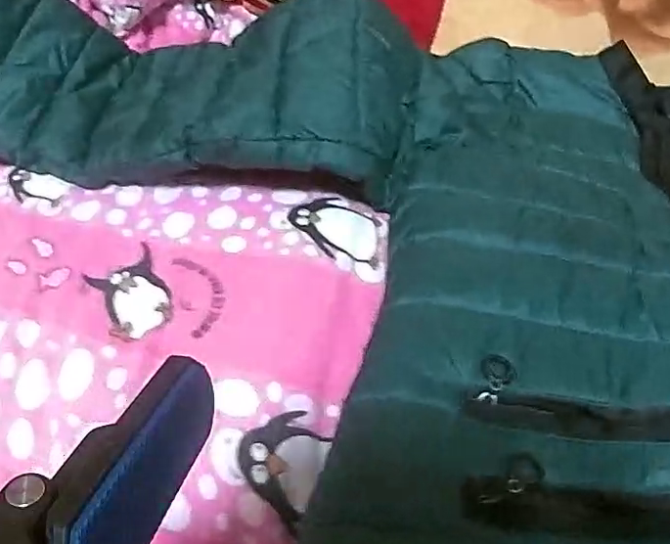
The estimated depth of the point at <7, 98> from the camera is 35 centimeters.
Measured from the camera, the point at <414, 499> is 18 centimeters away.
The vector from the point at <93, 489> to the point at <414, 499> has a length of 13 centimeters.
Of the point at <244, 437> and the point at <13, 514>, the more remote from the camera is the point at <244, 437>.
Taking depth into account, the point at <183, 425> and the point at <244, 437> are 12 centimeters apart.
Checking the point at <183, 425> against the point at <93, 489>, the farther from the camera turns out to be the point at <183, 425>.
